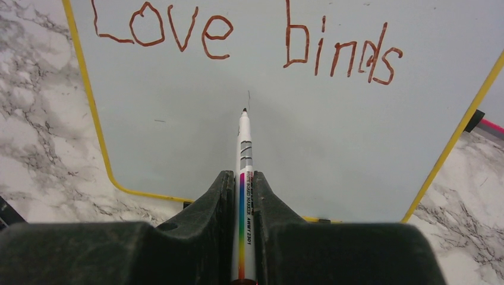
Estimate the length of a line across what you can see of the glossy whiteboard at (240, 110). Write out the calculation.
Actual size ~ 34.3 cm
Edges: (93, 110), (466, 110)
Size in pixels = 466 - 93 = 373 px
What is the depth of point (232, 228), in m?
0.111
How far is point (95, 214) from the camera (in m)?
0.328
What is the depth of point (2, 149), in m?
0.356
